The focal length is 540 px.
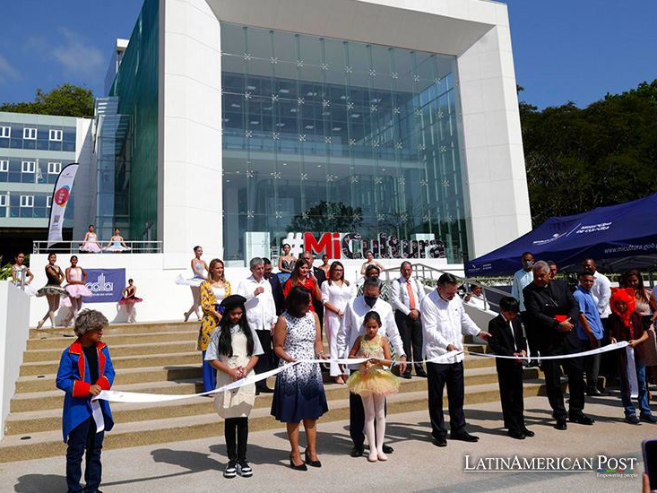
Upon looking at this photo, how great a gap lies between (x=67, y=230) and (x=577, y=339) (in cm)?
4473

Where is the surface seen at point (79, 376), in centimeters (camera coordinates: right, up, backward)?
(-214, -111, -463)

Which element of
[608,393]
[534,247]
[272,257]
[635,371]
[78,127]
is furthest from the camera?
[78,127]

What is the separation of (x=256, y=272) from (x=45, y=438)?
3375 millimetres

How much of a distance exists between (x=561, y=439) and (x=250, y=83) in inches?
736

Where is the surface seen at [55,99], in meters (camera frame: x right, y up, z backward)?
(-27.58, 14.79, -54.40)

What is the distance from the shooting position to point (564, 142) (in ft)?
113

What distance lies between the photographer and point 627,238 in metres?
10.1

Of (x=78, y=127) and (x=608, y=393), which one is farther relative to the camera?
(x=78, y=127)

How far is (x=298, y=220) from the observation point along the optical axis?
21693mm

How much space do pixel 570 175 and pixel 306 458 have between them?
31.7m

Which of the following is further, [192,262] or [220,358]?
[192,262]

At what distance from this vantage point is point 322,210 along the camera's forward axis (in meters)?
22.1

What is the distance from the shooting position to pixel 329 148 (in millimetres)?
22703

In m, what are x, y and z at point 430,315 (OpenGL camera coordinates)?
(1.29, -0.88, -6.80)

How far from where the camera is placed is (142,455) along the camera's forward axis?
607 centimetres

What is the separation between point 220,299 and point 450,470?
4.25m

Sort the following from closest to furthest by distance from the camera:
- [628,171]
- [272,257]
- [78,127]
1. [272,257]
2. [628,171]
3. [78,127]

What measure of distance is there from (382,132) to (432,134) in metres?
2.58

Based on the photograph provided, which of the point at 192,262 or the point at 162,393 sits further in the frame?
the point at 192,262

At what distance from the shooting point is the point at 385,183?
77.2 feet

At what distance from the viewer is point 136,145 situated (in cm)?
2427

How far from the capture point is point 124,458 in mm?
5979
